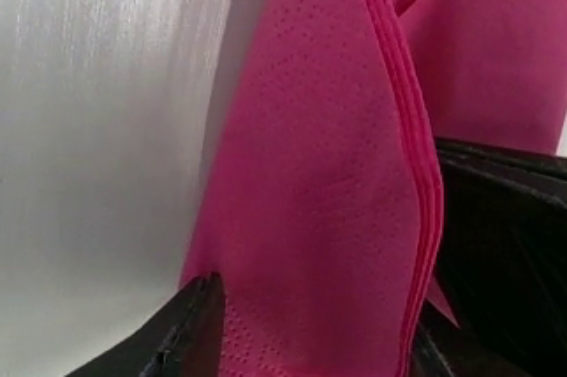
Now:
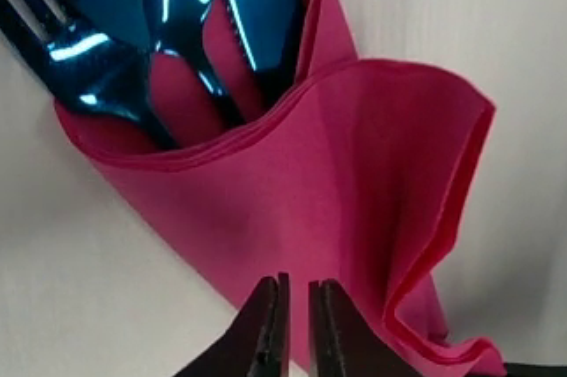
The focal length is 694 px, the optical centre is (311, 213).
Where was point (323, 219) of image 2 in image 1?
moved
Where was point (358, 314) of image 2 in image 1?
on the gripper
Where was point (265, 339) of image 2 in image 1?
on the gripper
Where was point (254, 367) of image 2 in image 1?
on the gripper
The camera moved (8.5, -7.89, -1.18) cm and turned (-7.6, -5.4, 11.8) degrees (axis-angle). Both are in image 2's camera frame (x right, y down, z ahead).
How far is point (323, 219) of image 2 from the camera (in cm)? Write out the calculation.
In image 1: it moved, so can't triangulate
Depth ≈ 17.6 cm
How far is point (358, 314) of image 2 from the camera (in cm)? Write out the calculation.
In image 1: it moves with the camera, so can't triangulate
Depth ≈ 12.1 cm
